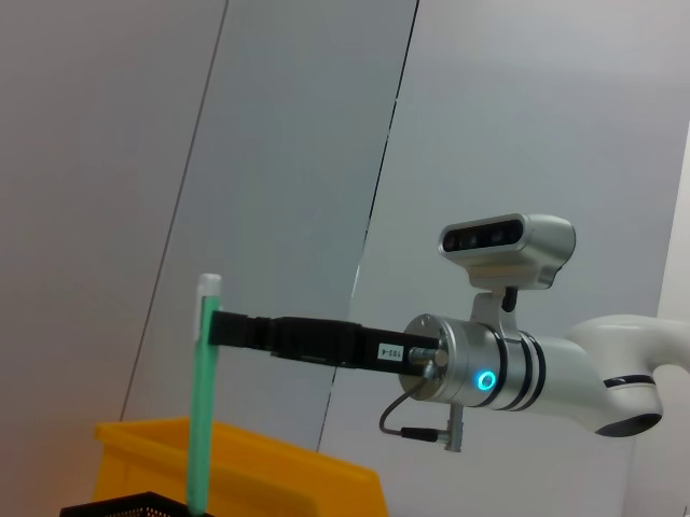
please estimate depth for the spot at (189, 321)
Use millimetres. 657 millimetres
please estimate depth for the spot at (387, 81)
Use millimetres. 971 millimetres
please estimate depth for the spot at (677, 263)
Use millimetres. 2216 millimetres
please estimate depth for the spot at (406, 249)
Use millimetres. 951 millimetres
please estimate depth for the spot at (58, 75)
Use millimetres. 489 millimetres
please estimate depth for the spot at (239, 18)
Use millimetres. 663 millimetres
